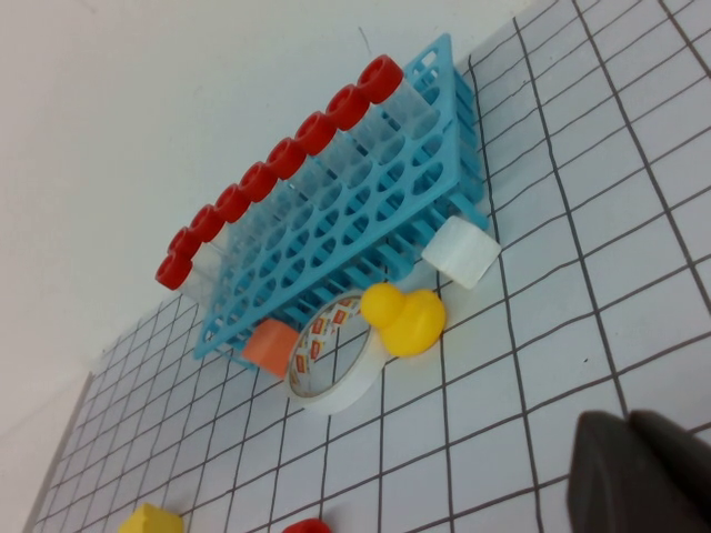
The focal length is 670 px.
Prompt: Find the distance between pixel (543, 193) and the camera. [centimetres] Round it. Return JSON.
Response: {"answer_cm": 40}

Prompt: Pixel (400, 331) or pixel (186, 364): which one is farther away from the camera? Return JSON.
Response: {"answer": "pixel (186, 364)"}

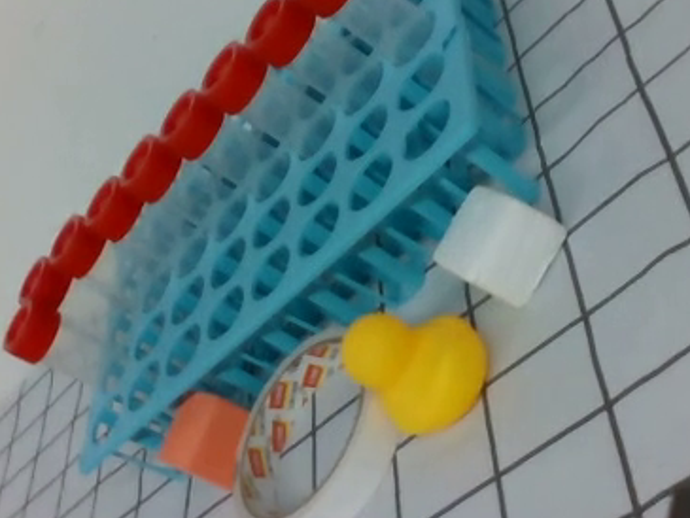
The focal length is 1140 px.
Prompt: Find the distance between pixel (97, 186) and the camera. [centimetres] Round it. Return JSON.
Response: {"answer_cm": 68}

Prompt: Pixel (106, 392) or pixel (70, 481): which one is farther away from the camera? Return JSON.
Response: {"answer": "pixel (70, 481)"}

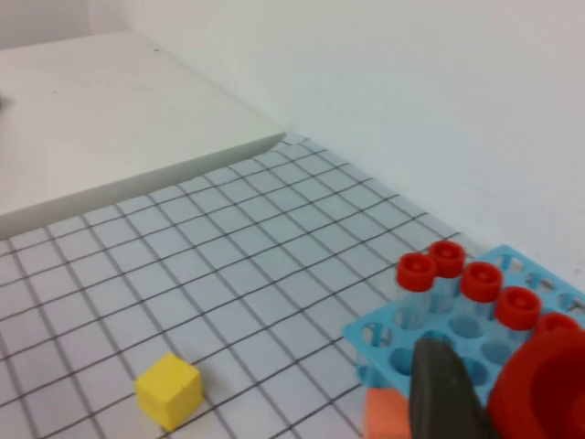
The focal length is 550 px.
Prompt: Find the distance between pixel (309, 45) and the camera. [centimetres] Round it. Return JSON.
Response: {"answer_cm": 72}

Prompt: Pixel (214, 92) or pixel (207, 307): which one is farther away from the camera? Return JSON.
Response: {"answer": "pixel (214, 92)"}

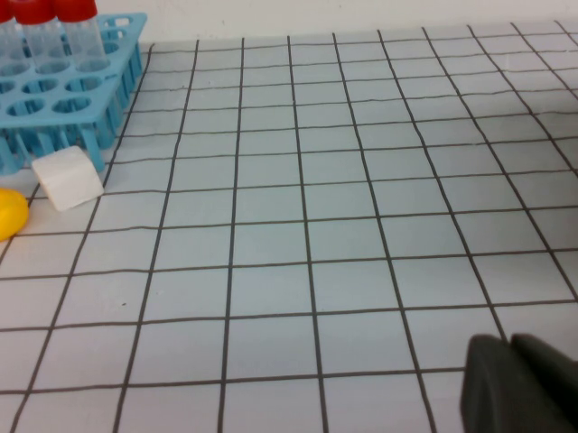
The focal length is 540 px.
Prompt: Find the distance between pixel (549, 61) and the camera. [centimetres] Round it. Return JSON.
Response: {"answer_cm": 51}

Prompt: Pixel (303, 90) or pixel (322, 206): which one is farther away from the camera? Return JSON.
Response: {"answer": "pixel (303, 90)"}

